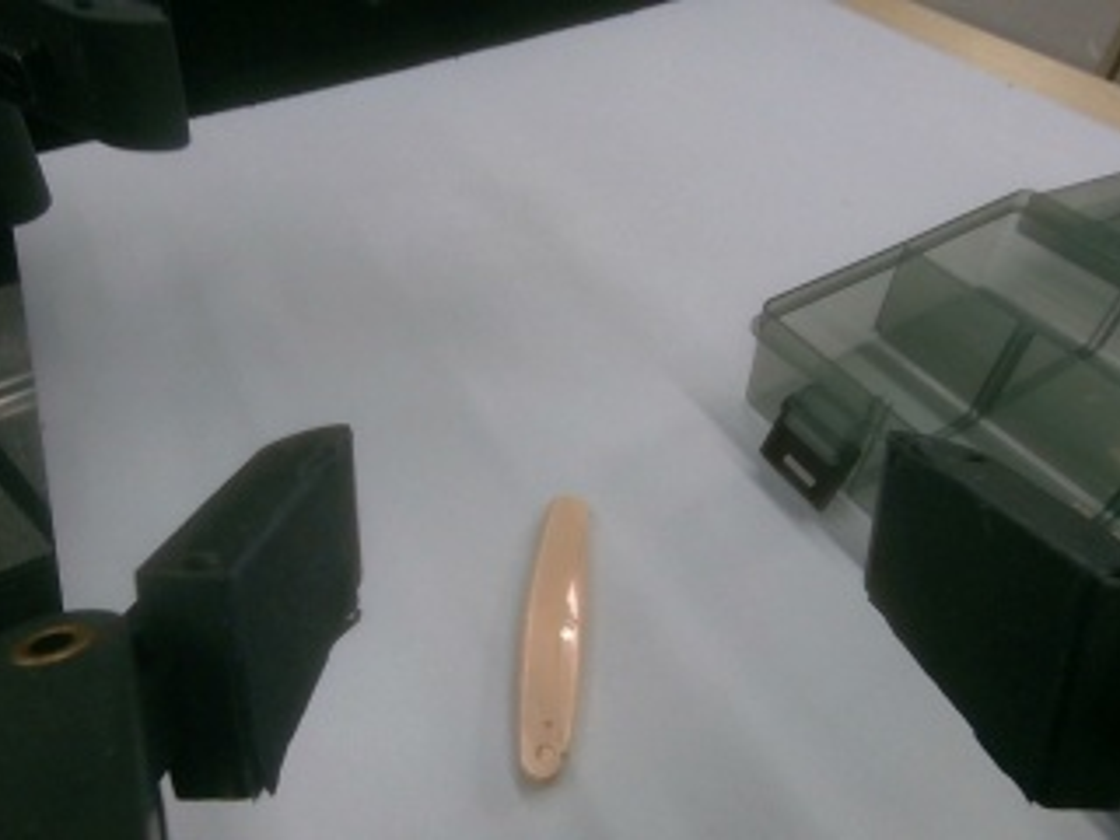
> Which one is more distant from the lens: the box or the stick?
the box
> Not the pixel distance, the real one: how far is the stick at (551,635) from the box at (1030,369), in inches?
~7.2 in
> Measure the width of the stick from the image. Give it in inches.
~0.7 in
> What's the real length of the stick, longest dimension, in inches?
~3.2 in
